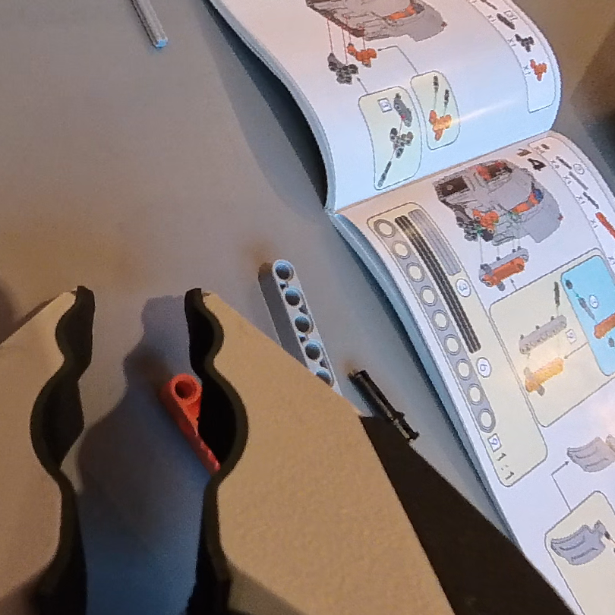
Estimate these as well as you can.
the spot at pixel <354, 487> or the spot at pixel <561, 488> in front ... The spot at pixel <354, 487>.
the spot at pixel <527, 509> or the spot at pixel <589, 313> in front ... The spot at pixel <527, 509>.
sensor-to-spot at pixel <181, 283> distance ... 166 mm.
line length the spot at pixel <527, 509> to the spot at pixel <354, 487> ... 134 mm.
